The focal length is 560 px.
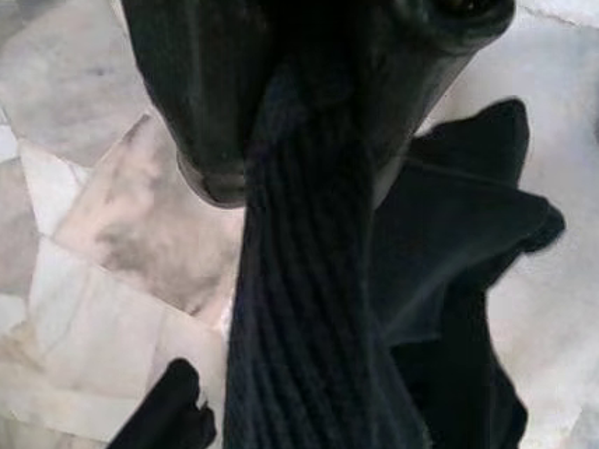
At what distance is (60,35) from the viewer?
92.9 cm

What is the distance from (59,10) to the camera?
3.019ft

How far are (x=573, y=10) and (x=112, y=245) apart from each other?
769 mm

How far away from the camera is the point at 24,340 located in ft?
3.57

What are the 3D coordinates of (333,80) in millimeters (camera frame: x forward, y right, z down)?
(62, 4, -16)

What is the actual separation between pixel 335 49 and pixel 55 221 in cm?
104.9

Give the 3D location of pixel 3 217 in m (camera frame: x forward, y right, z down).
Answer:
(1.042, -0.583, -0.015)

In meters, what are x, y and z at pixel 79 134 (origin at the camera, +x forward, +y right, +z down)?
(0.955, -0.389, -0.158)

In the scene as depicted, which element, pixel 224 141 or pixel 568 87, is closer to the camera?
pixel 224 141

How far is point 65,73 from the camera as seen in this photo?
941mm

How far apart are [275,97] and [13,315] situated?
3.927 ft

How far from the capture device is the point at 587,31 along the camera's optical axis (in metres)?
0.71

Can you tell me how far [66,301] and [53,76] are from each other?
418mm

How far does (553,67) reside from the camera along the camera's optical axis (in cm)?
72.4

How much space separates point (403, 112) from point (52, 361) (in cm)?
116.8

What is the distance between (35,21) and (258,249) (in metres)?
1.05

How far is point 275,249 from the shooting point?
0.06 meters

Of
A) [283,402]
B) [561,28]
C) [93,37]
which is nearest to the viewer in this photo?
[283,402]

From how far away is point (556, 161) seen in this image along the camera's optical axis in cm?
73.9

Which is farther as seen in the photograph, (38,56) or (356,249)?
(38,56)

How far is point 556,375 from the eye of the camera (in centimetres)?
79.4

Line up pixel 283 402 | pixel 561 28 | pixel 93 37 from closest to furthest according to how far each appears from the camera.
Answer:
pixel 283 402 → pixel 561 28 → pixel 93 37

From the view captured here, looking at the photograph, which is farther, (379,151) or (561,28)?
(561,28)
